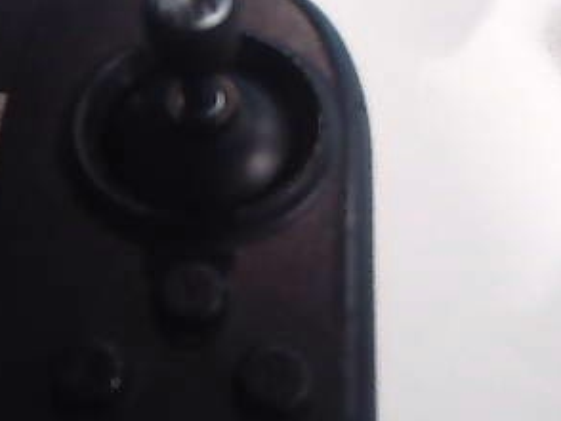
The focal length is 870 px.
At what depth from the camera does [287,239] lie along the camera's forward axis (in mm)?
91

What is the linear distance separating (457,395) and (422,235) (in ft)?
0.09

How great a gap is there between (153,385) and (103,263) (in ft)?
0.05

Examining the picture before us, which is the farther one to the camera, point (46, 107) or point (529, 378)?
point (529, 378)

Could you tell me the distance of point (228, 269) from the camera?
3.50 inches

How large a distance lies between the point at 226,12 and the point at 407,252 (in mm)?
72

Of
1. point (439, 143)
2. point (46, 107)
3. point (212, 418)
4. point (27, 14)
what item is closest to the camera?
point (212, 418)

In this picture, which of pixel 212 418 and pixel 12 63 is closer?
pixel 212 418

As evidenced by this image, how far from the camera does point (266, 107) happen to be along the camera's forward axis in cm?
9.8

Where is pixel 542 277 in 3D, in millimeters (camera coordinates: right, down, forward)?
(43, 11, 145)

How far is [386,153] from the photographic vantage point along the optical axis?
15.6cm

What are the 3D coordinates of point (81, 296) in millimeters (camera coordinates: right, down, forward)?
(-20, 9, 88)

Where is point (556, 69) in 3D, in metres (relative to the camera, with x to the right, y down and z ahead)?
(0.052, -0.027, 0.166)

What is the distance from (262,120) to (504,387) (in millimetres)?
65

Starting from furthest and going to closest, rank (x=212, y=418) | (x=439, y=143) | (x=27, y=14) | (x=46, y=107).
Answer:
1. (x=439, y=143)
2. (x=27, y=14)
3. (x=46, y=107)
4. (x=212, y=418)

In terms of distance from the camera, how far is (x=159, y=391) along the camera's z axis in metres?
0.08

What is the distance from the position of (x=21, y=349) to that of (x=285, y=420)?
0.03 metres

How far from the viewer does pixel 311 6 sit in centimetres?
11.3

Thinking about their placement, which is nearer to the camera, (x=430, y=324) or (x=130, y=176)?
(x=130, y=176)

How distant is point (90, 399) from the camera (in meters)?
0.08

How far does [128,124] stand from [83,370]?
0.095ft

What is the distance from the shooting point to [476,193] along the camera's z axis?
152mm

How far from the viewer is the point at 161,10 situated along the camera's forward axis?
8.4cm
